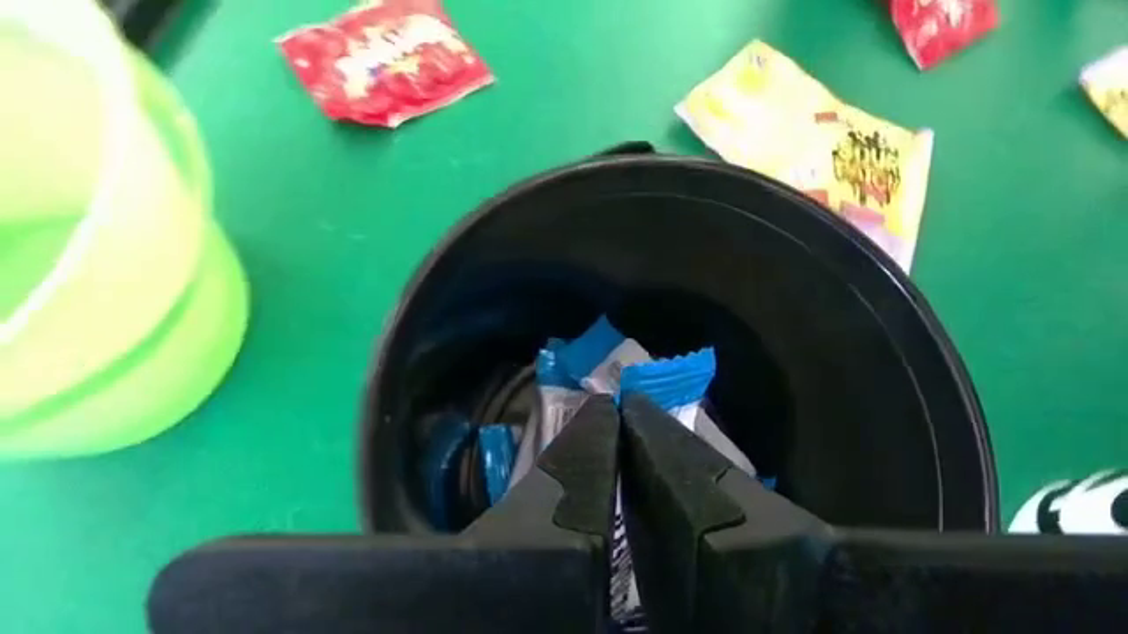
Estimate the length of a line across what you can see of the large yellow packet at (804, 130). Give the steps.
Actual size ≈ 12.4 cm
Endpoints: (714, 75), (923, 204)
Size in pixels = √((923 - 714)² + (204 - 75)²) = 246 px
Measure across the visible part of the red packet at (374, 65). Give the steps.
Actual size ≈ 8.0 cm
Endpoints: (310, 93), (454, 31)
Size in pixels = √((454 - 310)² + (93 - 31)²) = 157 px
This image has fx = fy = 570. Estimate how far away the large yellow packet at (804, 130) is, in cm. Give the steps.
Distance from the camera = focal length × actual size / size in pixels = 570 × 12.4 / 246 = 28.7 cm
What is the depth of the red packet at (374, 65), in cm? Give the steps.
Distance from the camera = focal length × actual size / size in pixels = 570 × 8.0 / 157 = 29.0 cm
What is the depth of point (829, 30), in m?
0.329
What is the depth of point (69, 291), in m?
0.127
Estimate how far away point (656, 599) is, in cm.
7.6
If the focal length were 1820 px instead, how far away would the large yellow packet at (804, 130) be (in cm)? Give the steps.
Distance from the camera = focal length × actual size / size in pixels = 1820 × 12.4 / 246 = 91.7 cm
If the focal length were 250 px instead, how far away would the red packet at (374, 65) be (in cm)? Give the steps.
Distance from the camera = focal length × actual size / size in pixels = 250 × 8.0 / 157 = 12.7 cm
